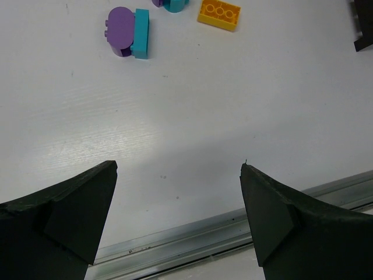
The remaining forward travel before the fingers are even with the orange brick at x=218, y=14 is 30 centimeters.
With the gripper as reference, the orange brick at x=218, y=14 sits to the right.
